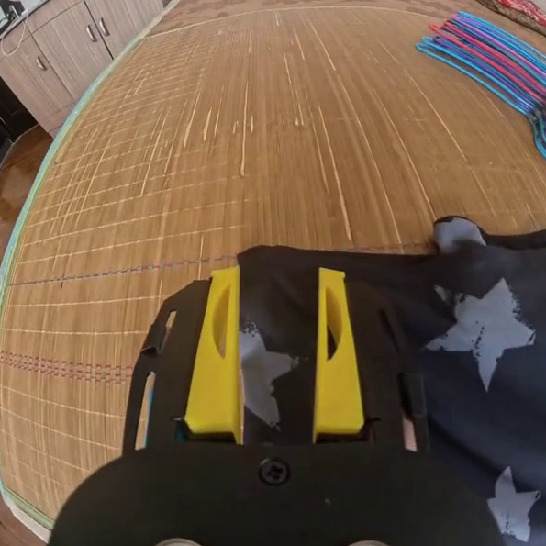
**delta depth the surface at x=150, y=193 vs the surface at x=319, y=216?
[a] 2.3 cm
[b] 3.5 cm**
b

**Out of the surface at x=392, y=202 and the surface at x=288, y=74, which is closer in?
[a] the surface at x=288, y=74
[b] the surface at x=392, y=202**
b

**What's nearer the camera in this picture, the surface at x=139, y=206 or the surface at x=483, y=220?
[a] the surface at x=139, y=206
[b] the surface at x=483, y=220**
b

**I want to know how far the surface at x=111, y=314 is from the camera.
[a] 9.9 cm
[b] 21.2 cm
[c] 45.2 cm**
b

